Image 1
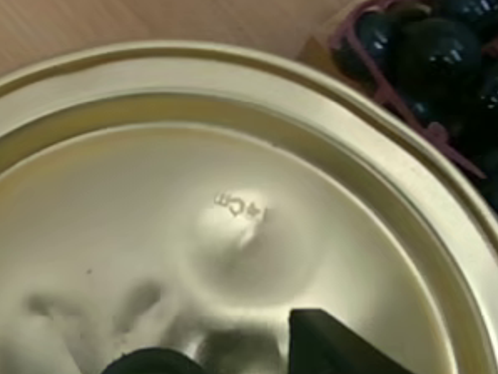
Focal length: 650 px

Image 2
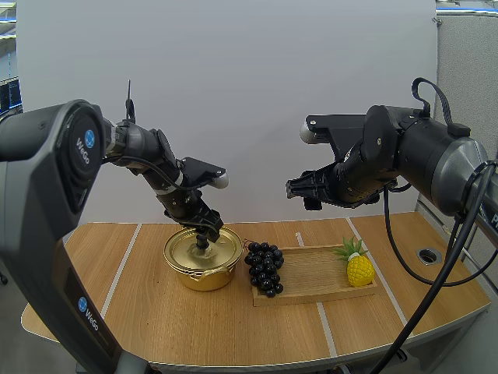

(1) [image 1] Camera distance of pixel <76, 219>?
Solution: 14.9 centimeters
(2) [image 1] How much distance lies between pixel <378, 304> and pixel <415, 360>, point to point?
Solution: 1.4 centimeters
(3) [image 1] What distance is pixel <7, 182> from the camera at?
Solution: 14.9 centimeters
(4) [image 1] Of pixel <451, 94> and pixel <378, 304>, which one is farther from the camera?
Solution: Pixel <451, 94>
